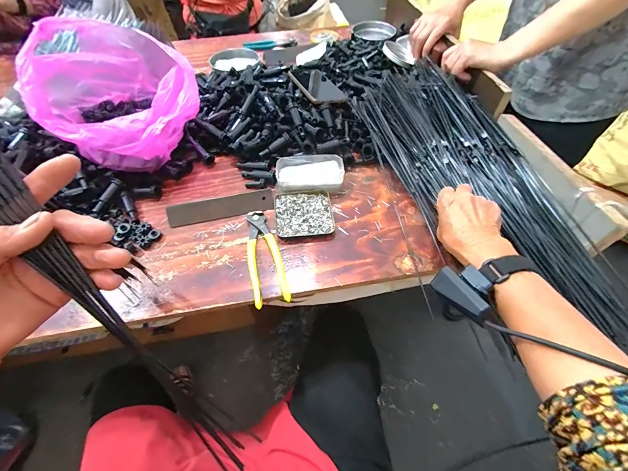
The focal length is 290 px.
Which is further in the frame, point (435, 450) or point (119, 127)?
point (435, 450)

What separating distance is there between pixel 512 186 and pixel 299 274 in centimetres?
36.5

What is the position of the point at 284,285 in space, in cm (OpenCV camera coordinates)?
(-4.3, 7.3, 42.6)

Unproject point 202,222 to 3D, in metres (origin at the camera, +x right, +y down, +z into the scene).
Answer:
(-0.188, -0.022, 0.495)

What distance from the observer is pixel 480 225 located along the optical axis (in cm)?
35.7

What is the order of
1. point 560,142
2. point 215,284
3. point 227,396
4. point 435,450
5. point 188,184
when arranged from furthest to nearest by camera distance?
1. point 227,396
2. point 435,450
3. point 560,142
4. point 188,184
5. point 215,284

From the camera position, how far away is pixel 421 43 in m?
0.662

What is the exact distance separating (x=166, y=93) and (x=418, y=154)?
455 mm

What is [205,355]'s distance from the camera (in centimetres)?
103.9

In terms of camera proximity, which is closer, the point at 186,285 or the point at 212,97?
the point at 186,285

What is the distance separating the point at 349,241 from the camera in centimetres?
47.4

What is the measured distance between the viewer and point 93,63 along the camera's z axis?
0.516 m

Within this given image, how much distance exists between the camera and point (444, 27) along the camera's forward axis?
0.626 meters

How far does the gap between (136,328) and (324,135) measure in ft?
3.315

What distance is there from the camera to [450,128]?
1.710ft

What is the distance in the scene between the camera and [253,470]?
18.13 inches

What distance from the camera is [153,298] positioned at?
419 mm

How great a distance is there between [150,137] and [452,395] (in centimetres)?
107.7

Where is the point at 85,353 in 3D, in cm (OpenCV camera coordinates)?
(-81.3, 42.2, 104.3)

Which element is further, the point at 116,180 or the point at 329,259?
the point at 116,180

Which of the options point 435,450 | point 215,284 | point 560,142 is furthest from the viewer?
point 435,450

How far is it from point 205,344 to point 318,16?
1767 millimetres

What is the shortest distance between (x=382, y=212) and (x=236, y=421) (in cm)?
88.7
